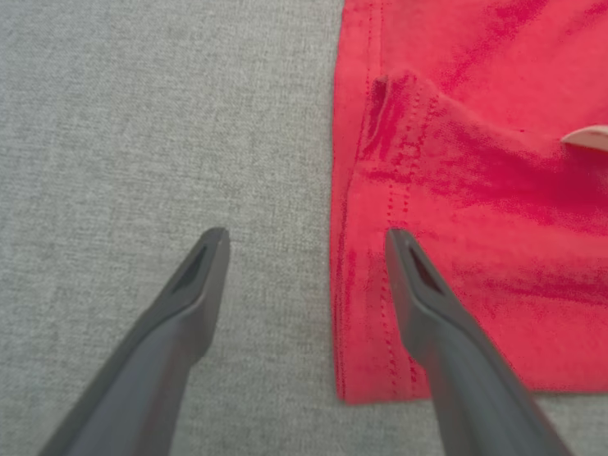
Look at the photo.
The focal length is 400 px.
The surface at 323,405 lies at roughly 10.4 centimeters from the camera.
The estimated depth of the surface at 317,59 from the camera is 15.5 centimeters.
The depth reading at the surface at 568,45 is 16.9 centimeters.
